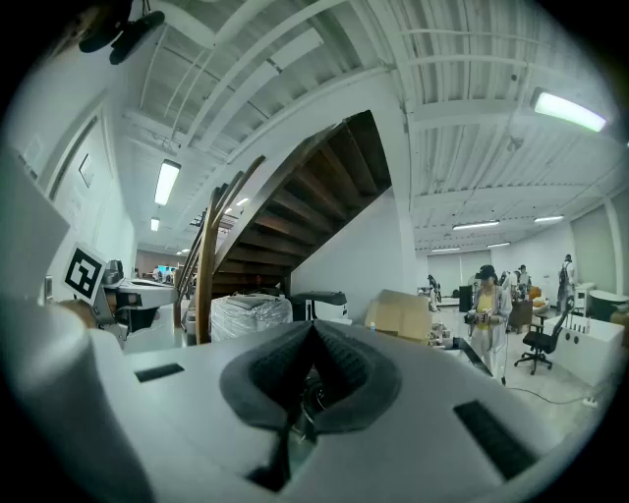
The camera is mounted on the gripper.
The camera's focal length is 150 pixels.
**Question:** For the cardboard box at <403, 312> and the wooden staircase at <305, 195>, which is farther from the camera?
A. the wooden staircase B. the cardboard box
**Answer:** A

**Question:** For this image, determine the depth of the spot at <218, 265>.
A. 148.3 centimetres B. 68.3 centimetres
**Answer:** A

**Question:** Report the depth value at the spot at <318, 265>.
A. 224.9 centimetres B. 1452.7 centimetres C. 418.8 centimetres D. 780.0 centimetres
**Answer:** A

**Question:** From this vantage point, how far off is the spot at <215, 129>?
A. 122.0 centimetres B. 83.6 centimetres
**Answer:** B

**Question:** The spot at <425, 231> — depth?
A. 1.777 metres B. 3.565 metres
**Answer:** B

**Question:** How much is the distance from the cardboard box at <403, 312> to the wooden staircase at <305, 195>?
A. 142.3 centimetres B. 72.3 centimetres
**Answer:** A

